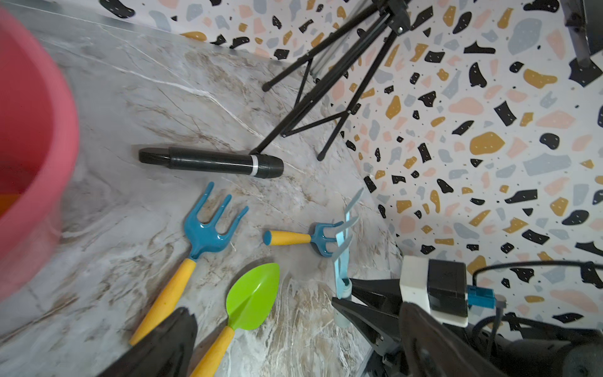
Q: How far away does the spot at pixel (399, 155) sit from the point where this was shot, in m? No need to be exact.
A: Estimated at 0.68m.
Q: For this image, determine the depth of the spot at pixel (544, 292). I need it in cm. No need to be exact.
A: Close to 55cm.
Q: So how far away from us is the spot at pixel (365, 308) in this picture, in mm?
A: Its depth is about 239mm.
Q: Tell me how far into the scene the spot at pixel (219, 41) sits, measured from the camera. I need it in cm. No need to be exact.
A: About 51cm.
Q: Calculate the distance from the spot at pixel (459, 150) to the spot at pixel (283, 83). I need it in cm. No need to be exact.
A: It comes to 52cm.
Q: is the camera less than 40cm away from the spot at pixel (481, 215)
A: no
